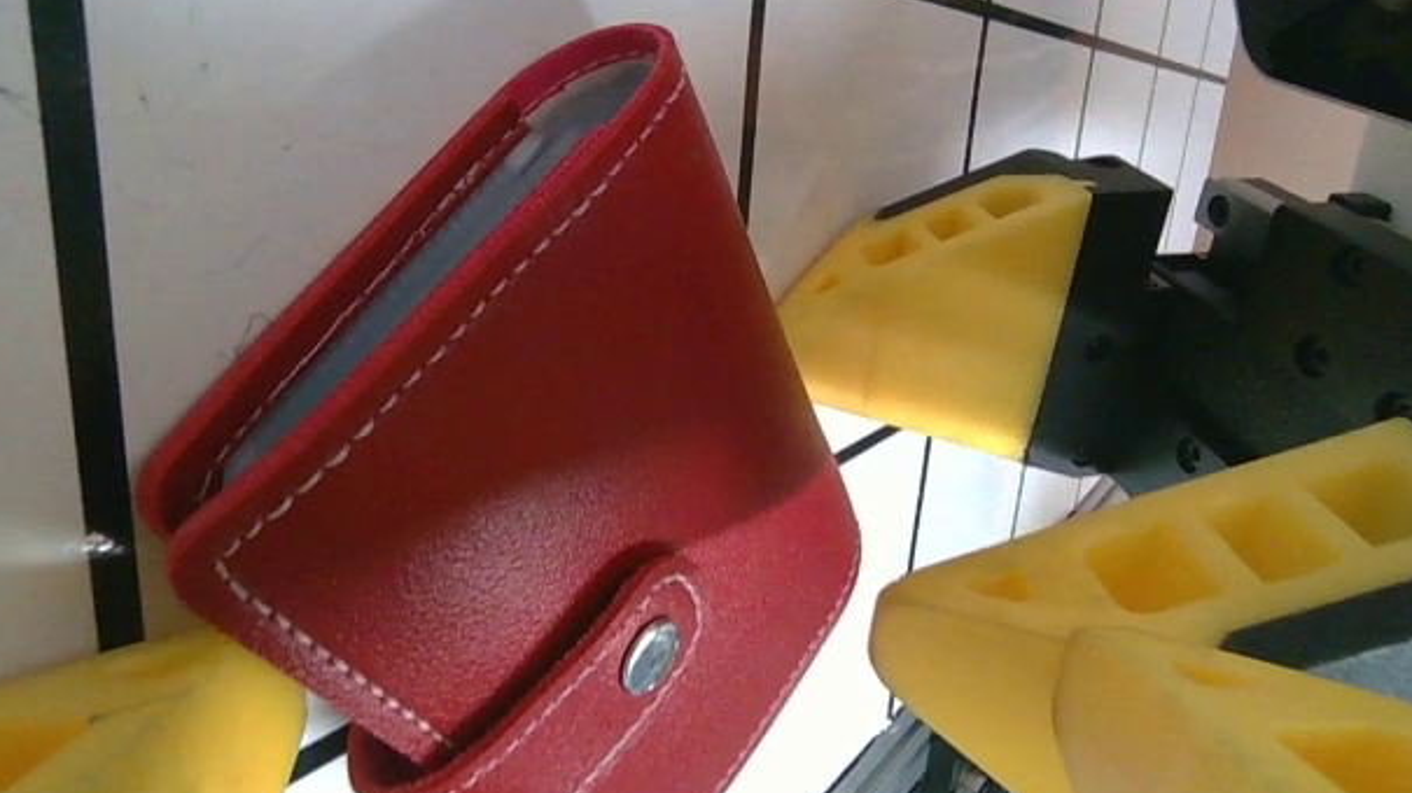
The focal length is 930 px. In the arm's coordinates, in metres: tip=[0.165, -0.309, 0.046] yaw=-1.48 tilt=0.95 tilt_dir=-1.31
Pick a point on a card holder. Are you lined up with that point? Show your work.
Card holder: at (509, 486)
Going straight down, the gripper lands at: (558, 606)
Gap right in the image ≈ -0.004 m
Gap up in the image ≈ 0.017 m
Image right, in the arm's axes = (cos(yaw), sin(yaw)) = (cos(-1.48), sin(-1.48)) = (0.091, -0.996)
Image up, in the arm's axes = (-sin(yaw), cos(yaw)) = (0.996, 0.091)
Move = gap right · image right + gap up · image up = -0.004 · (0.091, -0.996) + 0.017 · (0.996, 0.091) = (0.017, 0.006) m
Goal = tip + move = (0.165, -0.309) + (0.017, 0.006) = (0.182, -0.303) m
Length of the move = √(0.017² + 0.006²) = 0.018 m
Lined up (within 0.02 m)? 0.018 < 0.02, so yes
